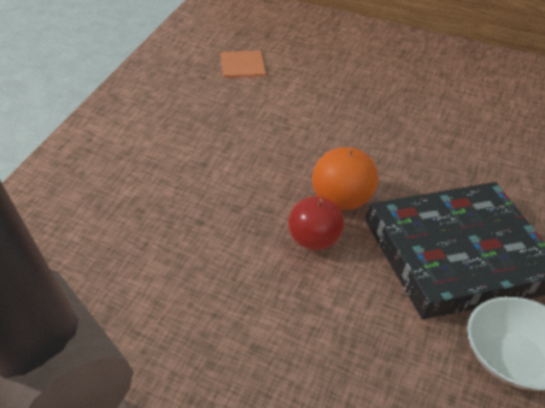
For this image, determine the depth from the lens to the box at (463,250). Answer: Around 86.4cm.
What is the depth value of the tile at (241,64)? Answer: About 116.9cm from the camera.
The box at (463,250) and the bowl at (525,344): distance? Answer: About 12.9cm.
